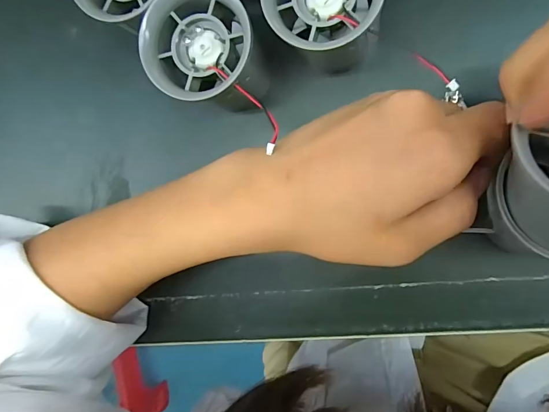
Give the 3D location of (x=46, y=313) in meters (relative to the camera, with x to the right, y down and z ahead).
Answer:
(-0.101, 0.048, 0.185)

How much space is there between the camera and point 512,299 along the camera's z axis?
19.7 cm

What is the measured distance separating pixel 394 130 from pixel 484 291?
0.12 m

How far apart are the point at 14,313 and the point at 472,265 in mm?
223

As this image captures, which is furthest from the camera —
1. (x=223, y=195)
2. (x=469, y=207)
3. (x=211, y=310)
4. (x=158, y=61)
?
(x=211, y=310)

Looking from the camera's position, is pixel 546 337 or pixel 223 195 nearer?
pixel 223 195

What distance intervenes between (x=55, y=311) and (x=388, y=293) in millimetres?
165

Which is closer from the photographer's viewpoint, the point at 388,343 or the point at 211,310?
the point at 211,310

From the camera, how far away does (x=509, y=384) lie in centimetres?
31.0

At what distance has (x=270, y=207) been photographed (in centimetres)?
15.7

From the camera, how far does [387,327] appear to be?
215mm

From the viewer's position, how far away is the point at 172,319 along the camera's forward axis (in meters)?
0.25

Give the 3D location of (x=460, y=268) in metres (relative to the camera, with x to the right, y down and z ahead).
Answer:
(0.104, 0.034, 0.205)

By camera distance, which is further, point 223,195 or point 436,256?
point 436,256

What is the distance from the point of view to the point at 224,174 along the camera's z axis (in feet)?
0.56

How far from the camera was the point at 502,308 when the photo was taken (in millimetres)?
198

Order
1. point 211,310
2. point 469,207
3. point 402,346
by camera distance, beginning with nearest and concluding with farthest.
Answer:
point 469,207 < point 211,310 < point 402,346

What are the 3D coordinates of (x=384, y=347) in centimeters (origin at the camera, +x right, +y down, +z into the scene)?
(9.9, 12.5, 33.8)

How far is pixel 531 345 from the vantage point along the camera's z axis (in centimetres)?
33.7

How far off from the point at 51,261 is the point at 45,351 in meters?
0.04

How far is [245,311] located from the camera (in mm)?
237

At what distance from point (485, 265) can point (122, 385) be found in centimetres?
100.5
